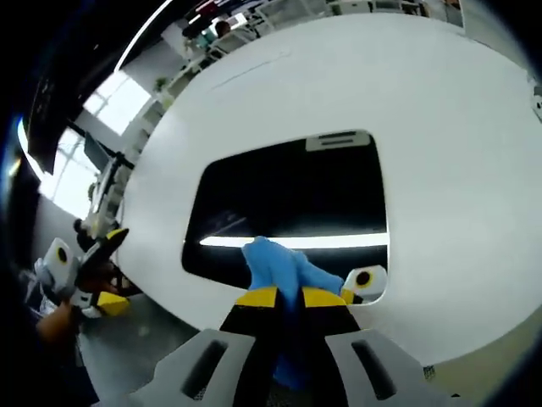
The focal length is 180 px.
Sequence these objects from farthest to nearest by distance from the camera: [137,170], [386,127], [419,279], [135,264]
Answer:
[137,170], [135,264], [386,127], [419,279]

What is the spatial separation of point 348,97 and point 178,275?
1.089 ft

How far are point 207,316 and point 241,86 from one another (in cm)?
45.7

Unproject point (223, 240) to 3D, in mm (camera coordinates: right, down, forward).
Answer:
(-62, 36, 184)

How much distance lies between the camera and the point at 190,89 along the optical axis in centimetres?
67.4

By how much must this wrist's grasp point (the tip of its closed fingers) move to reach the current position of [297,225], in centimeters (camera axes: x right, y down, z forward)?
(0.3, -4.0, 2.5)

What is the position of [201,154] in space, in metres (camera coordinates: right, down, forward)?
(-0.140, -0.094, 0.286)

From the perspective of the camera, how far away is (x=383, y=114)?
0.160m

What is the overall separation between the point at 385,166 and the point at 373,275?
0.316 feet

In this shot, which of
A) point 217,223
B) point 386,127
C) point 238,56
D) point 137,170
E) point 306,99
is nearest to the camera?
point 386,127

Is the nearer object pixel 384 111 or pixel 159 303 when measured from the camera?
pixel 384 111

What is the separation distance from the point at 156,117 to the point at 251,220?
493.9 cm

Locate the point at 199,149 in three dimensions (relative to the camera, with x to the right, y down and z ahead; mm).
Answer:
(-154, -110, 301)

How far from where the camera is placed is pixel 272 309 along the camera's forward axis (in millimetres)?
77

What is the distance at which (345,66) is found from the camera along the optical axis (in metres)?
0.224

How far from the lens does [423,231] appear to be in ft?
0.350

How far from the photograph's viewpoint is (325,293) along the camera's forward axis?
0.303 ft

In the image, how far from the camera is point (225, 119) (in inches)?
11.99

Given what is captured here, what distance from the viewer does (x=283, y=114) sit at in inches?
9.08

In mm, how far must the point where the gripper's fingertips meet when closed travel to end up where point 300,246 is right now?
29

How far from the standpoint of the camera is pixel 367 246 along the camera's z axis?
0.120 m

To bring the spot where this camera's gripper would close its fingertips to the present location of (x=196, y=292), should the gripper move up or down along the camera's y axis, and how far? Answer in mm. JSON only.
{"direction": "down", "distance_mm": 47}

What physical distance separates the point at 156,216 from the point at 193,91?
0.631 meters

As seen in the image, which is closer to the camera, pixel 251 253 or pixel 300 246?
pixel 251 253

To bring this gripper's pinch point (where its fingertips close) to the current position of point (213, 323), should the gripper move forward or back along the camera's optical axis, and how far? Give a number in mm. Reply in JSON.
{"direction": "forward", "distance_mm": 26}

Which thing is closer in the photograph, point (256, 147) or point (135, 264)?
point (256, 147)
